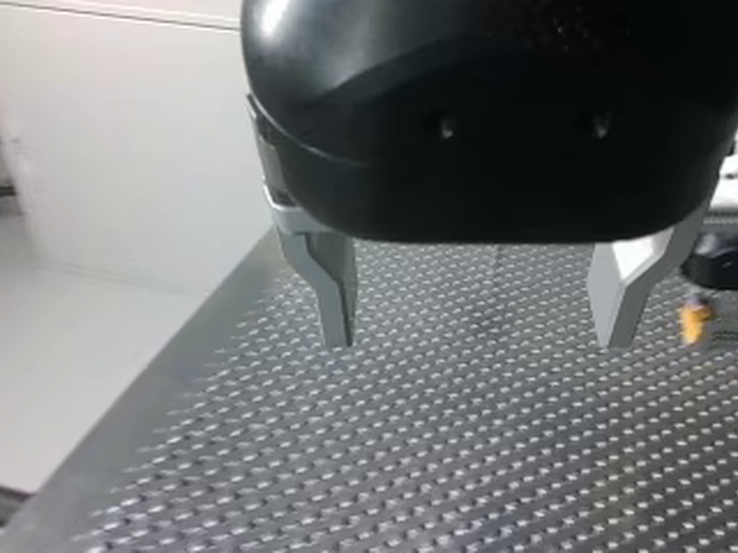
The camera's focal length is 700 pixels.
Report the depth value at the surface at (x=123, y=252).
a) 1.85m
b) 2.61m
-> a
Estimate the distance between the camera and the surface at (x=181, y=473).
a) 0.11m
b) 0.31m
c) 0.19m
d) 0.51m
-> d
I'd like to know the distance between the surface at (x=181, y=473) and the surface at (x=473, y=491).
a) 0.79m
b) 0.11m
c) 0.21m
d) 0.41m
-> c
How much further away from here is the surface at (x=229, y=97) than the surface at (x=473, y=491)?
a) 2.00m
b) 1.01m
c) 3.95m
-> b
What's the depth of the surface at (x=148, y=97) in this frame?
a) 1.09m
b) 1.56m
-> b
